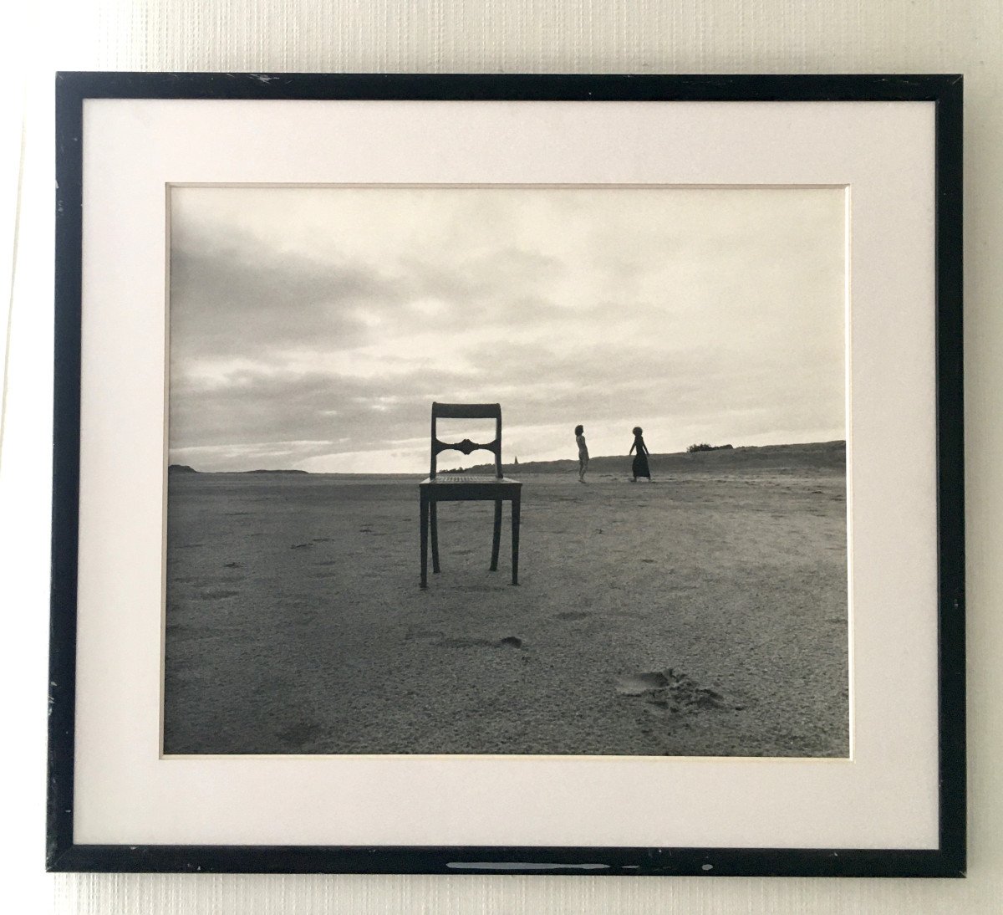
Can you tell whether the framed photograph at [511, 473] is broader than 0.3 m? yes
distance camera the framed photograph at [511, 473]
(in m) approx. 0.660 m
